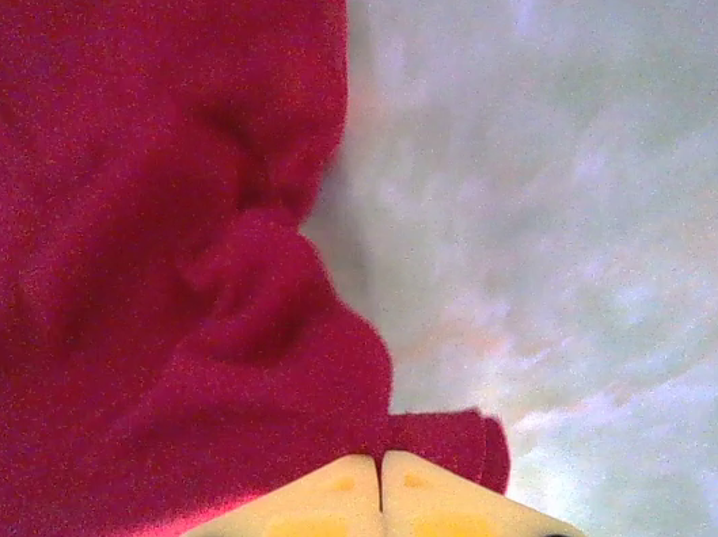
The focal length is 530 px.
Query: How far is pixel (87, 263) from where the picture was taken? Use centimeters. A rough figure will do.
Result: approximately 23 centimeters
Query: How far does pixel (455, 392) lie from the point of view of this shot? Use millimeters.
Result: approximately 213 millimeters
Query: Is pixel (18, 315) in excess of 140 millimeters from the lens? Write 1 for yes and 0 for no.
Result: 1
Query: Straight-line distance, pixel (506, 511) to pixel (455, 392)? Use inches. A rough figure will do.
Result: approximately 6 inches
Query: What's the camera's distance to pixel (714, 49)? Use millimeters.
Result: approximately 196 millimeters
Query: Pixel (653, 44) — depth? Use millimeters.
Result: approximately 201 millimeters
